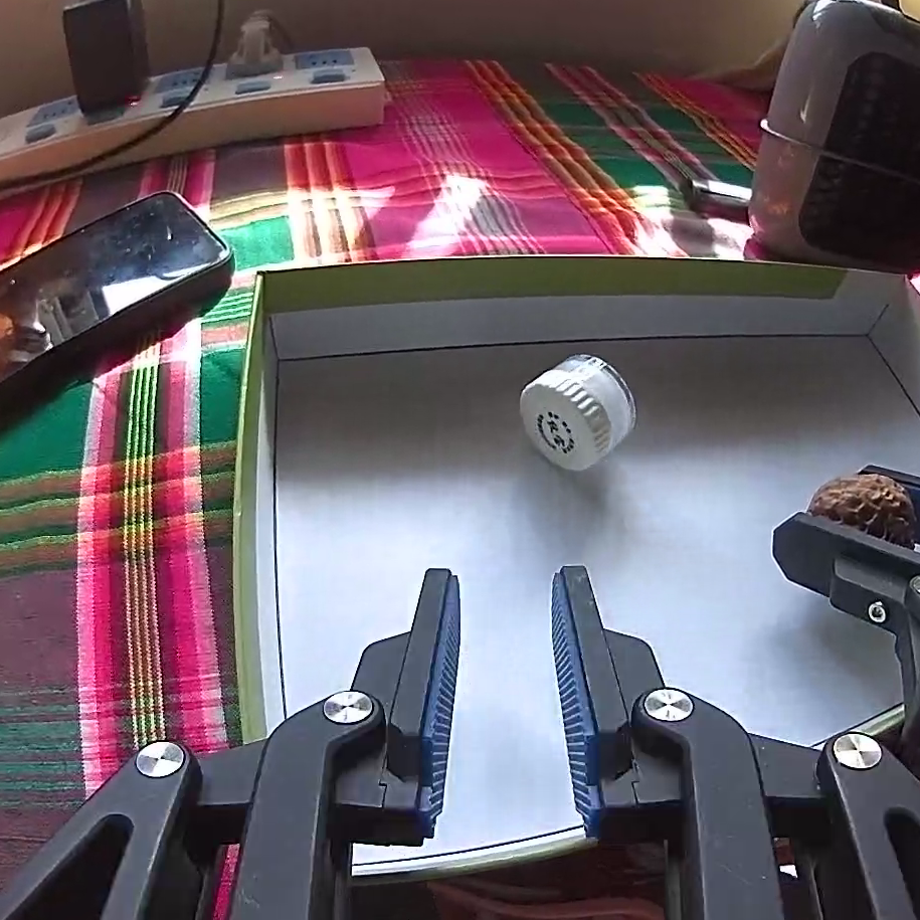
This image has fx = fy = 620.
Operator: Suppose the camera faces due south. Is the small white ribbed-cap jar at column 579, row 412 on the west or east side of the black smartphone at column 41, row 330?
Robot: West
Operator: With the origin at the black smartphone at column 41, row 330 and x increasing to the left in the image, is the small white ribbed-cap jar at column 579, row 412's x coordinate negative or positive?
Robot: Negative
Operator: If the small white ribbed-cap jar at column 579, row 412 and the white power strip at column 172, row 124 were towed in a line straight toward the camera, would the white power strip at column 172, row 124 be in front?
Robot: No
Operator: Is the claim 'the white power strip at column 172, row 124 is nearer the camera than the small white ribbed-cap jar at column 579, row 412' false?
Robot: Yes
